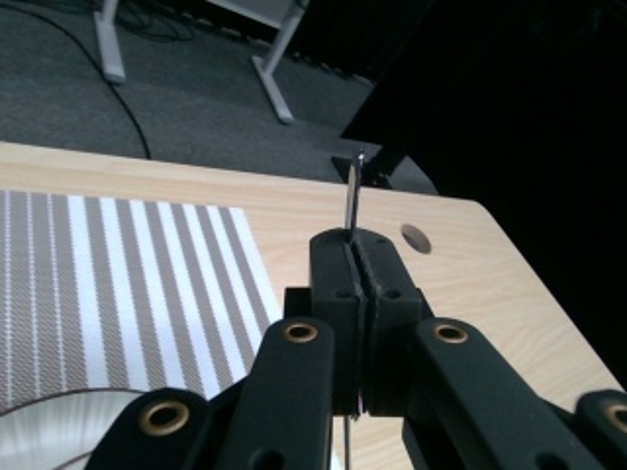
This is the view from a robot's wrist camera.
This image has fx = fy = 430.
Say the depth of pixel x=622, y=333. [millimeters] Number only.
1155
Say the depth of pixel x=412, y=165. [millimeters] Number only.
2186
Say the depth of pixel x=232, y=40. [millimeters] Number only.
2205
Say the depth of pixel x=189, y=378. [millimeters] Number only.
280
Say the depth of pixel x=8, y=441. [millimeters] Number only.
194
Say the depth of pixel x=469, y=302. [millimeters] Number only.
518
